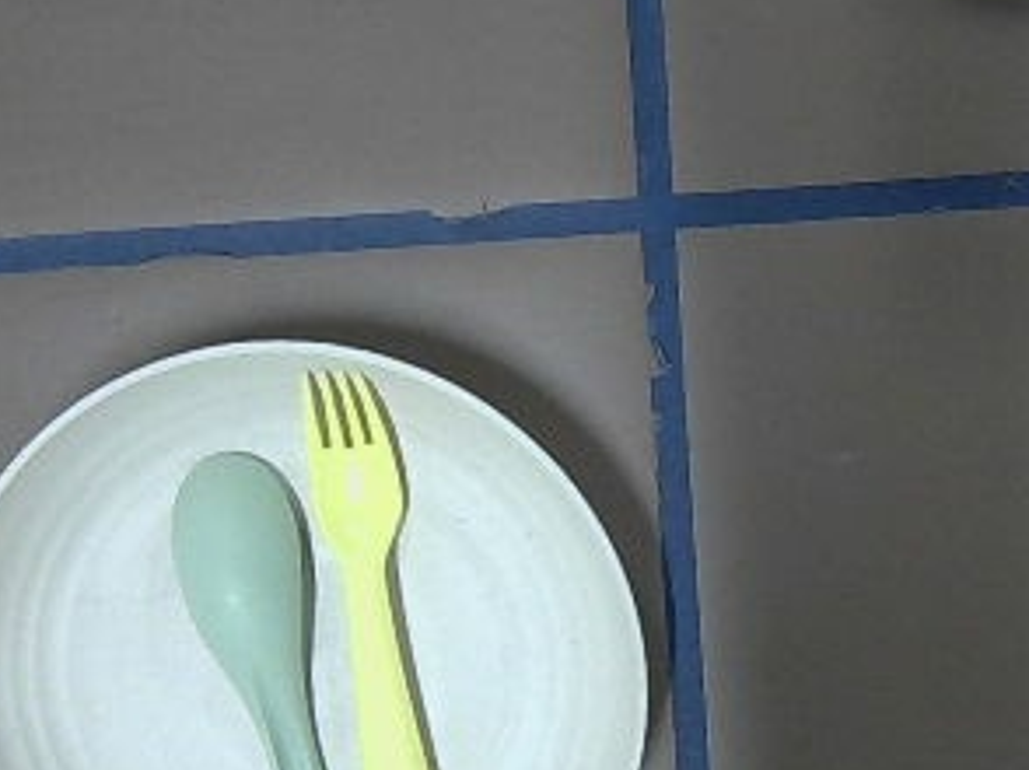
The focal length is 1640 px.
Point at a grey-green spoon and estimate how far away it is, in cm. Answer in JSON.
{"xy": [236, 526], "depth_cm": 47.9}
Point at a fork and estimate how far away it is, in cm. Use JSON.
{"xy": [344, 421], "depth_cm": 47.2}
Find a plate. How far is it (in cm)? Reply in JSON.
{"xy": [106, 754], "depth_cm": 49.2}
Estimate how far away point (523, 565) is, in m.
0.484
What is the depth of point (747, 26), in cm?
46.0
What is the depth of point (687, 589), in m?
0.487
